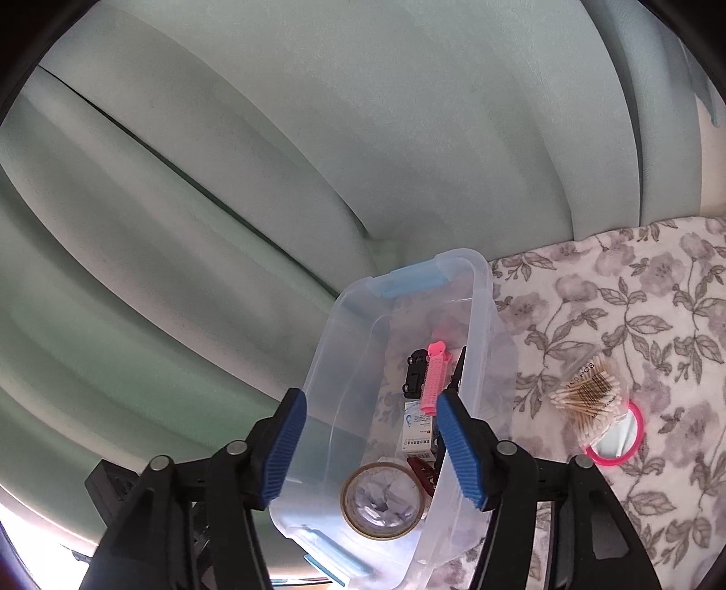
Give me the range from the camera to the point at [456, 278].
26.1 cm
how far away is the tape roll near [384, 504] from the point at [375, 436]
13.4 cm
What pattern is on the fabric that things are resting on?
Grey flowers and leaves on white
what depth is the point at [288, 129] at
22.7 cm
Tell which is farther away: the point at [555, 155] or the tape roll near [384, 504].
the tape roll near [384, 504]
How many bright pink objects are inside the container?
One
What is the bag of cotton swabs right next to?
It is next to a small round mirror with a pink rim.
